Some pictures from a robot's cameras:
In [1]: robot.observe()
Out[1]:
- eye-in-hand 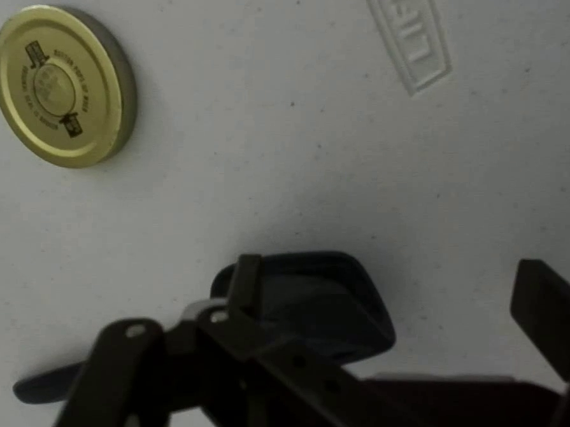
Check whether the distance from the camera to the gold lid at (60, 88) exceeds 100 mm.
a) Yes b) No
a
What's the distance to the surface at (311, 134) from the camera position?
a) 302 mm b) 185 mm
b
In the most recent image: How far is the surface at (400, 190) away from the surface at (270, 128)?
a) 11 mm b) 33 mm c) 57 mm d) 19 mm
c
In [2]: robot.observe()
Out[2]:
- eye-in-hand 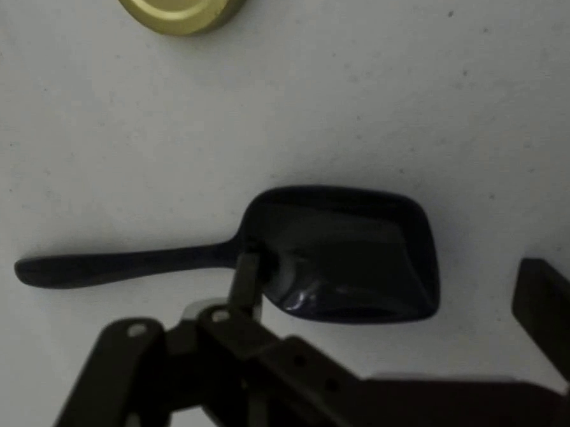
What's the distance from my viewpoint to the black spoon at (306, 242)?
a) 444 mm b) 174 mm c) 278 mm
b
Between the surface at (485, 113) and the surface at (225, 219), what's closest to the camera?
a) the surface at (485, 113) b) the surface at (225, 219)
a
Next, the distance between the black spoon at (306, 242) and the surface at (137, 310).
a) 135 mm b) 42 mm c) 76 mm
a
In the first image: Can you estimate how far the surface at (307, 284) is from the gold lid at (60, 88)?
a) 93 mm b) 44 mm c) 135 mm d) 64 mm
c
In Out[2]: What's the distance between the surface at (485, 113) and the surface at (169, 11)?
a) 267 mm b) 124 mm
b
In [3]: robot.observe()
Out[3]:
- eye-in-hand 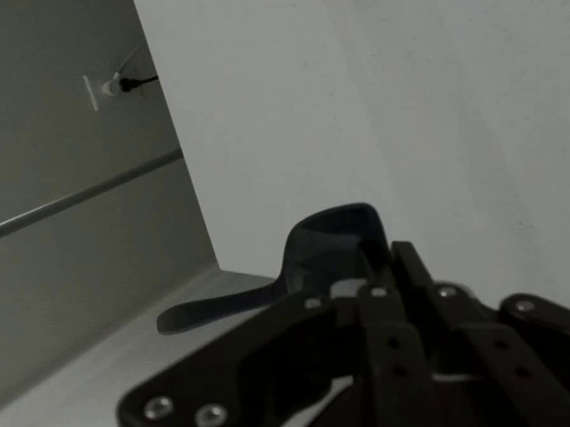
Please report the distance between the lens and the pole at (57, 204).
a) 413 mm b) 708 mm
b
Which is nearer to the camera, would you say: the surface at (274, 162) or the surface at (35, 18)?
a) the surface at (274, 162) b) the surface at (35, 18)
a
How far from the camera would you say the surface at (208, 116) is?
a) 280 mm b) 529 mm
b
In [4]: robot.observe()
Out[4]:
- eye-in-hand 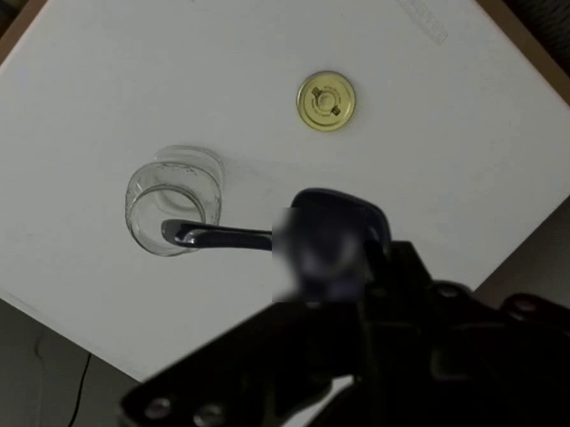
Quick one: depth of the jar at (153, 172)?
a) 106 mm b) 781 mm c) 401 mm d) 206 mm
c
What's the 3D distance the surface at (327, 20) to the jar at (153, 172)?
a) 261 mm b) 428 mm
a
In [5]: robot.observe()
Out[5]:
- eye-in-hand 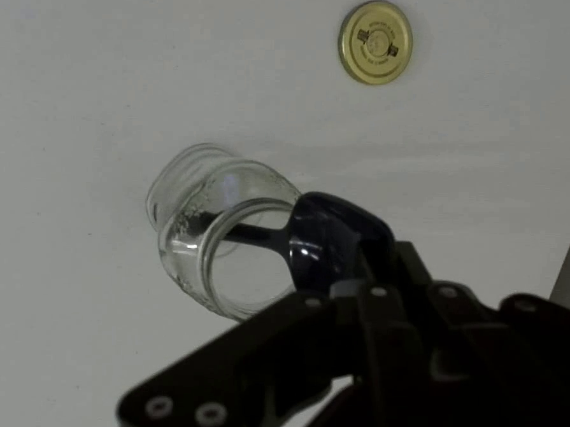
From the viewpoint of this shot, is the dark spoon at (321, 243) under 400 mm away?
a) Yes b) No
a
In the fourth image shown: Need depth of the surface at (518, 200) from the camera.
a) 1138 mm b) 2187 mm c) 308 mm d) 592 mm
d
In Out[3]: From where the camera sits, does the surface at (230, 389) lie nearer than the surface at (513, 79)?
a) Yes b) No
a
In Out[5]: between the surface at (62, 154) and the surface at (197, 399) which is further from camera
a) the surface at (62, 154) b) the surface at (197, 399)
a
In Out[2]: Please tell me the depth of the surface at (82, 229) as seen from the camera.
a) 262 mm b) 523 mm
a
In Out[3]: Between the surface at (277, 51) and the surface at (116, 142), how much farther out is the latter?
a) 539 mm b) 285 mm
a
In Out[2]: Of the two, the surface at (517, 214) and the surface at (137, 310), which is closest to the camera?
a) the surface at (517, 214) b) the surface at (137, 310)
a
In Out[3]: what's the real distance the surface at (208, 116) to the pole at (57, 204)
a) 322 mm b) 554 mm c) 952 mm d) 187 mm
a
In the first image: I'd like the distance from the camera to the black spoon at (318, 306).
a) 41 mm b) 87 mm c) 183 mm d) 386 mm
c
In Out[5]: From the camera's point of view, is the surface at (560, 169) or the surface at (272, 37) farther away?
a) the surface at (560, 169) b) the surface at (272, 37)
a
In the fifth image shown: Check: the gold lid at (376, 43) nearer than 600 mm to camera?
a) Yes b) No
a
